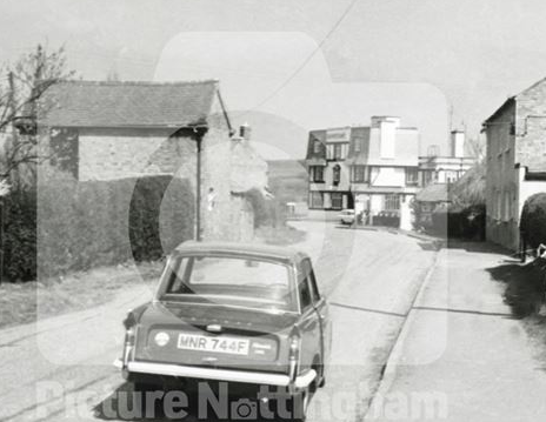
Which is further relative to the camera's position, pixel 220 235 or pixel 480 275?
pixel 220 235

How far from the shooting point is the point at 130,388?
12.0 m

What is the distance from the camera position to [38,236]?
79.0ft

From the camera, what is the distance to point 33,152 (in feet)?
76.0

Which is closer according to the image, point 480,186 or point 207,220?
point 207,220

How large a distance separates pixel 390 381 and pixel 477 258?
26.1 metres

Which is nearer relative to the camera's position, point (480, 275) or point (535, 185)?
point (480, 275)

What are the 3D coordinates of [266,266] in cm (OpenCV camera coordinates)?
(-7, 55, 1119)

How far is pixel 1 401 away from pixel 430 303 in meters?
12.8

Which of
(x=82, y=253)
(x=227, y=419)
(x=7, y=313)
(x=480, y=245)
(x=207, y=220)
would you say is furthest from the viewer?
(x=480, y=245)

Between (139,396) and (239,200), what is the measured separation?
111 ft

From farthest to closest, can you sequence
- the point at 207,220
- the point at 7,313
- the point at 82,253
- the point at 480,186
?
the point at 480,186 > the point at 207,220 > the point at 82,253 > the point at 7,313

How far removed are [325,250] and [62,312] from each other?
21949 mm

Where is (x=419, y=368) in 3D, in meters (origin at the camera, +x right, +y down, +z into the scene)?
(1.85, 2.00, 14.16)

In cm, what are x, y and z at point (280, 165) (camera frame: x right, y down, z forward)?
(51, -308, 7542)

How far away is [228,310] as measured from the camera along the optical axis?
10.5 metres

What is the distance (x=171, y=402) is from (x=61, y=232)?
14281mm

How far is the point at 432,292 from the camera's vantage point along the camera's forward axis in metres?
25.5

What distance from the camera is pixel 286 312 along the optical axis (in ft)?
35.1

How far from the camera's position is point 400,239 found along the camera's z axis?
52136 millimetres

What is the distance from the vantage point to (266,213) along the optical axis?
165 feet

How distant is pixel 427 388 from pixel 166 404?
3150mm

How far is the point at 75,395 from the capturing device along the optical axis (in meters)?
11.9
